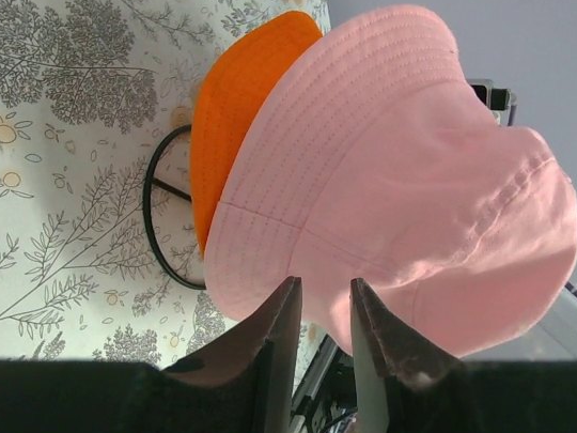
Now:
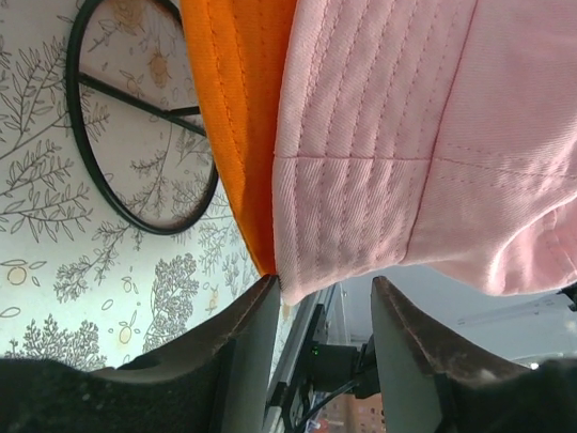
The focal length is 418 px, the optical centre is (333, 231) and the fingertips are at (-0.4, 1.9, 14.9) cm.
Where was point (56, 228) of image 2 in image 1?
[134, 271]
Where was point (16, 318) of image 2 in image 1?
[110, 324]
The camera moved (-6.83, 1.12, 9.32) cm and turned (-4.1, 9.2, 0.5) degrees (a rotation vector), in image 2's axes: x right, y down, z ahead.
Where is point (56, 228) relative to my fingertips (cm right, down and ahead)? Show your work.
Match in image 1: (134, 271)
Lens distortion: small
With the camera's turn undone = (134, 271) rotated by (4.1, -9.2, -0.5) degrees = (46, 246)
Shift in y = 246 - 228 = 18 px
Pixels from centre = 246 - 231 = 15 px
Depth = (focal length * move down - pixels from centre * move ahead) / shift = (418 * 1.12 - 15 * 9.32) / 18 = (468.16 - 139.8) / 18 = 328.36 / 18 = 18.2 cm
Right of the camera ~ -12.3 cm
Down from the camera ~ -0.2 cm
Offset = (right, down, depth) - fingertips = (-12.3, -0.2, 18.2) - (-0.4, 1.9, 14.9) = (-11.9, -2.1, 3.3) cm
Between the fingers? no
